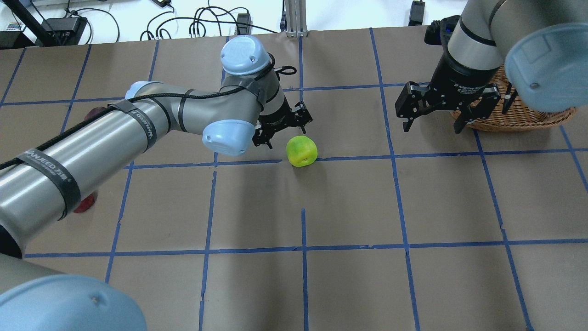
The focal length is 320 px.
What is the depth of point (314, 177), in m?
0.86
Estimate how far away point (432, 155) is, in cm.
86.7
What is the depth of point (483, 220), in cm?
79.3
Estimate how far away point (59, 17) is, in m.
1.28
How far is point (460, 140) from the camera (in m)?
0.88
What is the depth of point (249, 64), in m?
0.51
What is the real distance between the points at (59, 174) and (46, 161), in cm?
1.8
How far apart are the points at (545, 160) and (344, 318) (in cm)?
66.8
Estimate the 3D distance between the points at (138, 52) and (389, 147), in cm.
88.4
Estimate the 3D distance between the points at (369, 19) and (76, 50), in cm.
103.9
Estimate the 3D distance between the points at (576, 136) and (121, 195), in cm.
124.1
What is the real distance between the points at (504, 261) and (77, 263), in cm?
103.2
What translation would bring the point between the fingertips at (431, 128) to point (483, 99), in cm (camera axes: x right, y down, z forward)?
4.9, -3.5, -7.8
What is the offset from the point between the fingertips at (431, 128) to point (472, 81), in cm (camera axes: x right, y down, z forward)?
-1.0, -4.5, -15.3
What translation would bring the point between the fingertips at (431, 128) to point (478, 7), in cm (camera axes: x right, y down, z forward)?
-3.9, -11.1, -22.0
